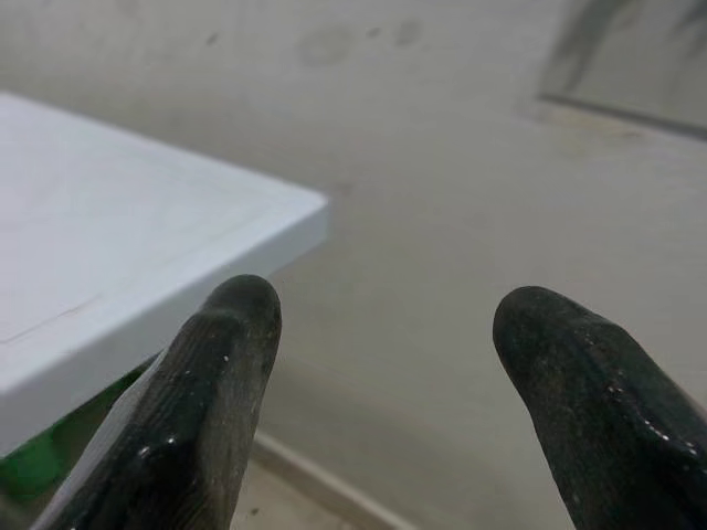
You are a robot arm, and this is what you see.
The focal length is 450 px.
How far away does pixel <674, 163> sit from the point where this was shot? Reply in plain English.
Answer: 418 mm, roughly.
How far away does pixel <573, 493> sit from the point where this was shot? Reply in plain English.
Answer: 72 mm, roughly.
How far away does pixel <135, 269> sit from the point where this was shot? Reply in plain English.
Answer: 317 mm, roughly.
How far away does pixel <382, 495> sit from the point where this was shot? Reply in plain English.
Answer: 854 mm, roughly.
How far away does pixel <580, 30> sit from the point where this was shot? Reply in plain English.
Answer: 410 mm, roughly.
